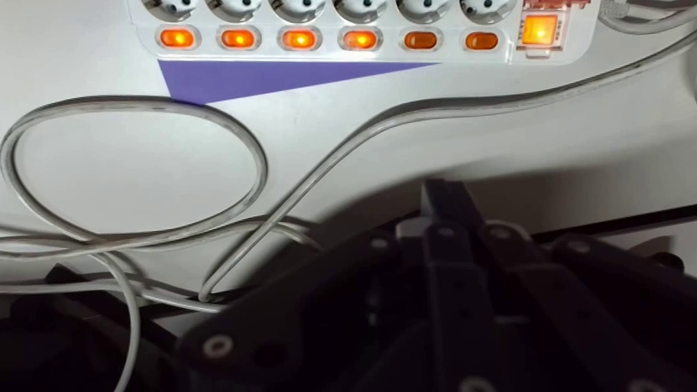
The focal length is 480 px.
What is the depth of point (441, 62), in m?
0.338
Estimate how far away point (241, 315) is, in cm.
9.3
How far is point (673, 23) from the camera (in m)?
0.340
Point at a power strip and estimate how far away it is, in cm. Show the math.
Pixel: (228, 4)
Edge pixels: (127, 3), (599, 7)
Size in the image = √((599 − 127)² + (7 − 3)²) = 472 px
Real size ≈ 31.0 cm
Depth = focal length × real size / size in the image = 480 × 31.0 / 472 = 31.5 cm
